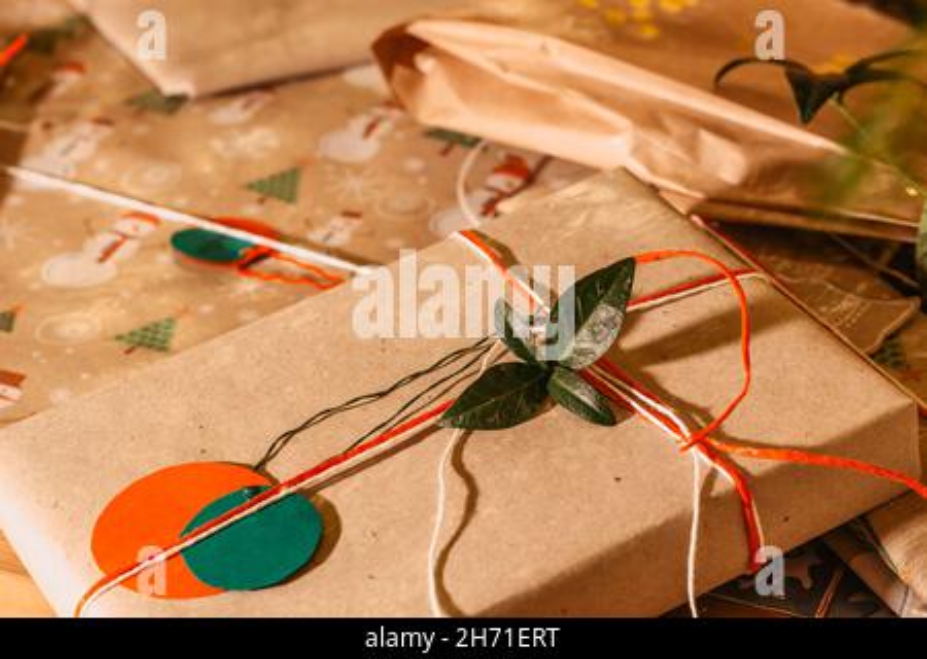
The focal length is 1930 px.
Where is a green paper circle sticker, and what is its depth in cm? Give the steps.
Pixel: (254, 542)
Endpoints: (186, 563), (320, 522)
Span in pixels = sqrt((320 - 186)^2 + (563 - 522)^2) = 140 px
Actual span ≈ 4.8 cm
Distance from the camera = focal length * actual span / span in pixels = 1930 * 4.8 / 140 = 66.2 cm
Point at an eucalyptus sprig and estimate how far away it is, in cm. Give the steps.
Pixel: (551, 357)
Endpoints: (466, 429), (633, 281)
Span in pixels = sqrt((633 - 466)^2 + (429 - 281)^2) = 223 px
Actual span ≈ 8.1 cm
Distance from the camera = focal length * actual span / span in pixels = 1930 * 8.1 / 223 = 70.1 cm
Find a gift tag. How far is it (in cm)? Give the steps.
Pixel: (163, 524)
Endpoints: (104, 573), (231, 464)
Span in pixels = sqrt((231 - 104)^2 + (573 - 464)^2) = 167 px
Actual span ≈ 5.9 cm
Distance from the camera = focal length * actual span / span in pixels = 1930 * 5.9 / 167 = 68.2 cm
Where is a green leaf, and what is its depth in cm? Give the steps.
Pixel: (592, 316)
Endpoints: (561, 363), (627, 260)
Span in pixels = sqrt((627 - 561)^2 + (363 - 260)^2) = 122 px
Actual span ≈ 4.4 cm
Distance from the camera = focal length * actual span / span in pixels = 1930 * 4.4 / 122 = 69.6 cm
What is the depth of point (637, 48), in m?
0.879
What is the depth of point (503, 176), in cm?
91.3
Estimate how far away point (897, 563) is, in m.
0.703
